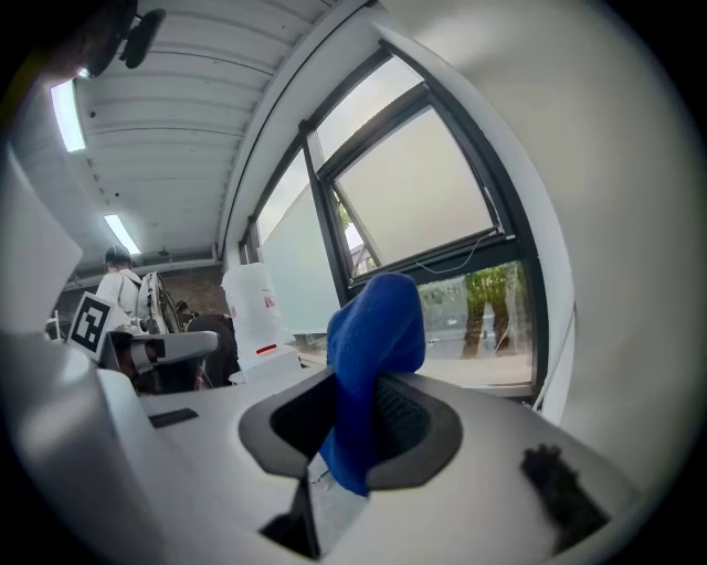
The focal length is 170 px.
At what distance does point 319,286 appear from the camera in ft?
4.38

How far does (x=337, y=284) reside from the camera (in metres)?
1.01

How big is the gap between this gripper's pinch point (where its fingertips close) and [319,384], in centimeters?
3.1

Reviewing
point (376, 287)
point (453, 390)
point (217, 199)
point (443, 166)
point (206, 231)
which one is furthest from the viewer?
point (206, 231)

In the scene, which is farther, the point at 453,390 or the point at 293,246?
the point at 293,246

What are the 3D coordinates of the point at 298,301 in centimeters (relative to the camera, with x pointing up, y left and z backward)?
(-18.0, 57.0, -161.3)

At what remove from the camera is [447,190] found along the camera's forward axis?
2.379 feet

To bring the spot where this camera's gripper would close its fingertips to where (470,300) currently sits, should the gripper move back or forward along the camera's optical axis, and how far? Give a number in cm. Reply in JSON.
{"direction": "forward", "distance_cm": 58.0}

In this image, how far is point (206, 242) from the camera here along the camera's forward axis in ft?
8.93

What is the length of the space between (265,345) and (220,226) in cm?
278.2

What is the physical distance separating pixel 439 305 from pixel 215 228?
3.67 metres

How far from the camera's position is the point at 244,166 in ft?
4.69

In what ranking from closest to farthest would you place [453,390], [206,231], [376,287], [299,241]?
[453,390], [376,287], [299,241], [206,231]

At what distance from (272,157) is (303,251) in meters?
1.11

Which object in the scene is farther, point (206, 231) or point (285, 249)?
point (206, 231)

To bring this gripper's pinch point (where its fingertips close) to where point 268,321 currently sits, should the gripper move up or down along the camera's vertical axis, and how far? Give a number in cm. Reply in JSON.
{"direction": "down", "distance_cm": 14.4}

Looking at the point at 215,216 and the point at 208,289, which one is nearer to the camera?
the point at 215,216

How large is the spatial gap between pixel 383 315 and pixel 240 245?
360.8 cm

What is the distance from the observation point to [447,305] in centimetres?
76.0

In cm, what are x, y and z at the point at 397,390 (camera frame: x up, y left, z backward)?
(-5.2, -2.0, -7.2)

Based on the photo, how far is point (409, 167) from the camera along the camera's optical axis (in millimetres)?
796

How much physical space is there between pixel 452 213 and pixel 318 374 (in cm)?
93.5

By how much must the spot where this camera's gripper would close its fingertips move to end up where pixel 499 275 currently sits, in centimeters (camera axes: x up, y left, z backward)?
(8.9, -61.7, -47.2)

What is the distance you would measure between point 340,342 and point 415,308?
0.172 ft

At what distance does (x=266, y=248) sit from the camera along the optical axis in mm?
2038

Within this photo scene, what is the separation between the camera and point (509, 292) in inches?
22.28

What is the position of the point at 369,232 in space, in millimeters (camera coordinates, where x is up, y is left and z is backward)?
(348, -92, -1093)
